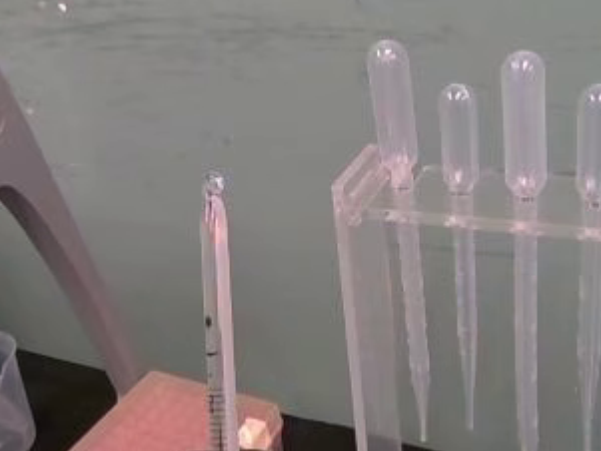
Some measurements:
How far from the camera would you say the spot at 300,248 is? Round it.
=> The spot at 300,248 sits 75 centimetres from the camera.
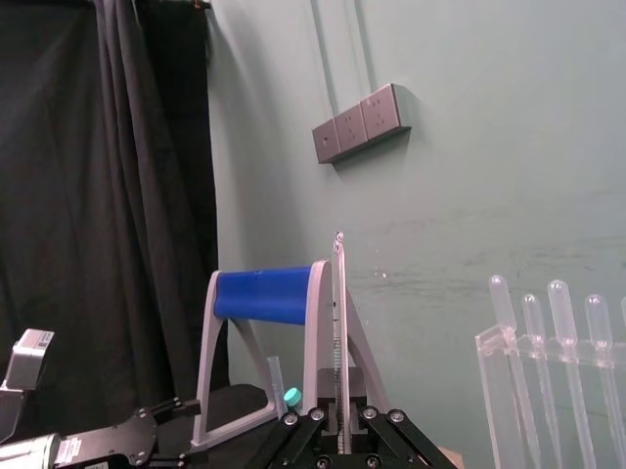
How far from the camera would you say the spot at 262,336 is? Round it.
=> The spot at 262,336 sits 136 centimetres from the camera.
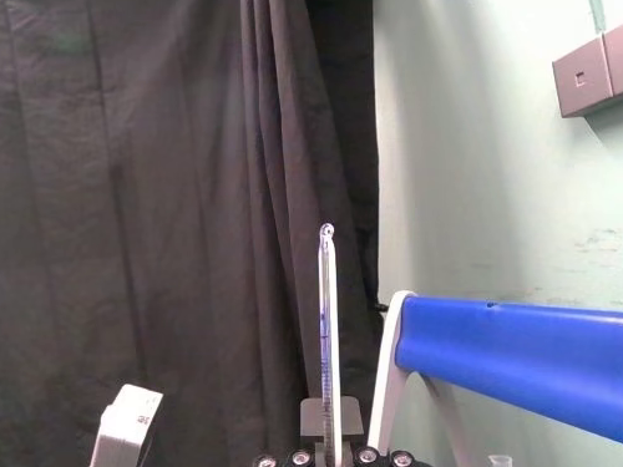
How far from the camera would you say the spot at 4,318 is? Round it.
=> The spot at 4,318 sits 112 centimetres from the camera.
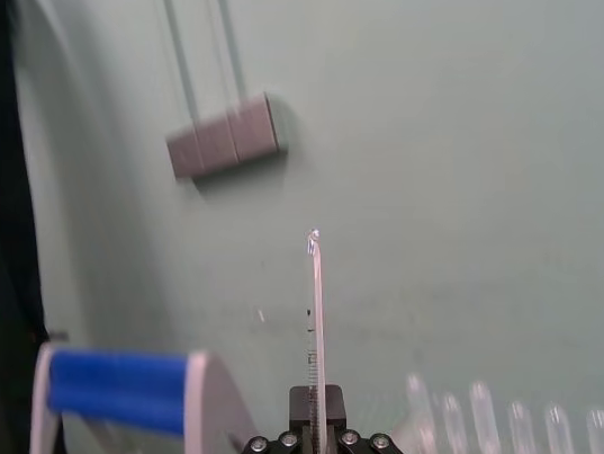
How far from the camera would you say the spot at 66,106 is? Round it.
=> The spot at 66,106 sits 112 centimetres from the camera.
